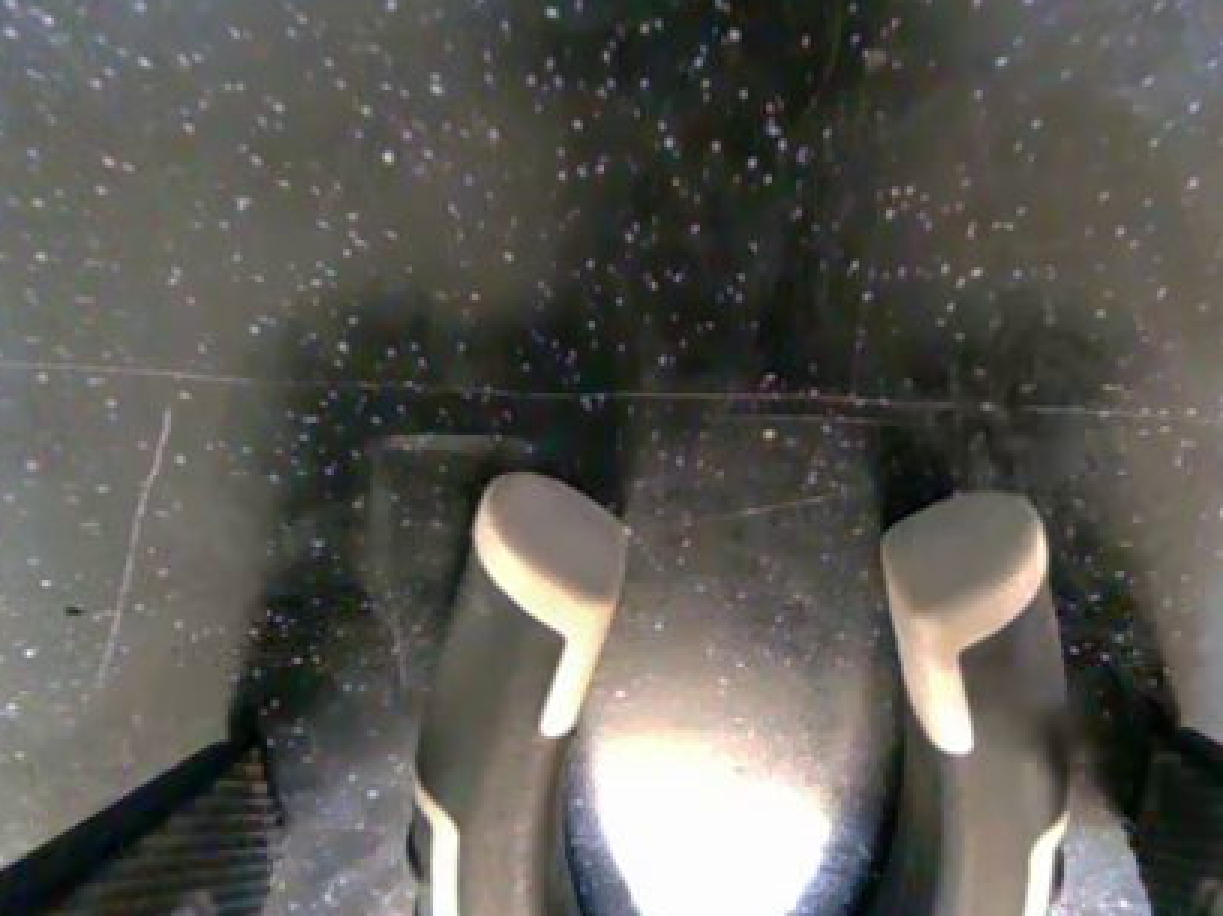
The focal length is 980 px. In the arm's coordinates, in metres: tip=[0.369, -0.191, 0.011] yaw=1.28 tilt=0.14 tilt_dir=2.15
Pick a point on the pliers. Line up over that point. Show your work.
Pliers: at (542, 635)
Spot straight below the gripper: (682, 798)
Offset right in the image ~ -0.011 m
Offset up in the image ~ 0.027 m
Image right, in the arm's axes = (cos(yaw), sin(yaw)) = (cos(1.28), sin(1.28)) = (0.287, 0.958)
Image up, in the arm's axes = (-sin(yaw), cos(yaw)) = (-0.958, 0.287)
Move = offset right * image right + offset up * image up = -0.011 * (0.287, 0.958) + 0.027 * (-0.958, 0.287) = (-0.029, -0.003) m
Goal = tip + move = (0.369, -0.191) + (-0.029, -0.003) = (0.340, -0.194) m
Distance to move = sqrt((-0.029)**2 + (-0.003)**2) = 0.029 m
Lined up before moving (within 0.02 m)? 0.029 >= 0.02, so no
